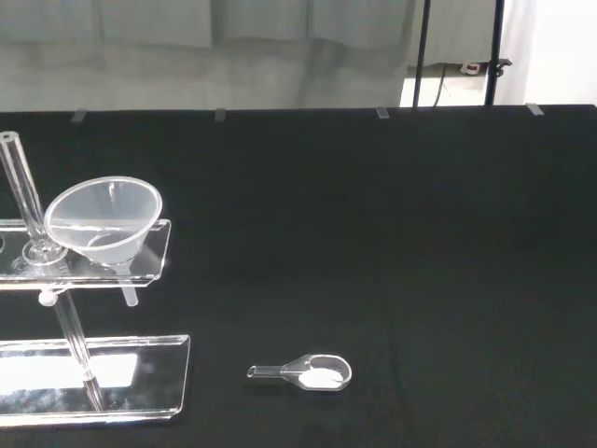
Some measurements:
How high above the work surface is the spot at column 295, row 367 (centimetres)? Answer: 1.5 cm
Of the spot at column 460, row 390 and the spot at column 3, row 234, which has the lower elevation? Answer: the spot at column 460, row 390
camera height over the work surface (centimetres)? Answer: 49.5 cm
